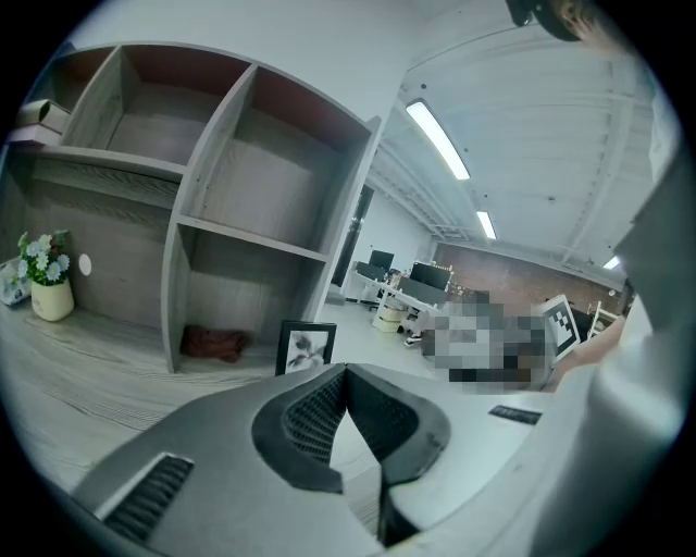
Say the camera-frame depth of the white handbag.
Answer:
White handbag not visible.
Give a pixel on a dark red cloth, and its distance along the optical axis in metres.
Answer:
(214, 344), 0.29 m
